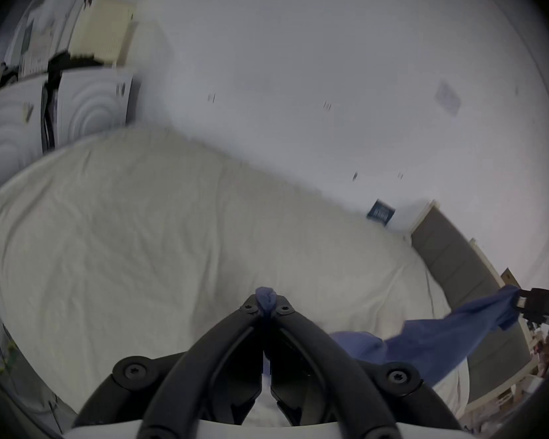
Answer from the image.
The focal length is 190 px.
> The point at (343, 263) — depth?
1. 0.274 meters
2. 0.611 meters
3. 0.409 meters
2
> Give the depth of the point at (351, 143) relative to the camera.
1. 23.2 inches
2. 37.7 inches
2
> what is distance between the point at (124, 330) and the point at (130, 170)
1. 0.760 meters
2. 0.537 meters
2
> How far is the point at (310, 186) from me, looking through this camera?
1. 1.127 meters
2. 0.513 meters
1
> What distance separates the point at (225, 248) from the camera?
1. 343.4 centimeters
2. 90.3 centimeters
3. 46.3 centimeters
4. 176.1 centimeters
3
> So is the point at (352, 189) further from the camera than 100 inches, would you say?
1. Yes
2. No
2
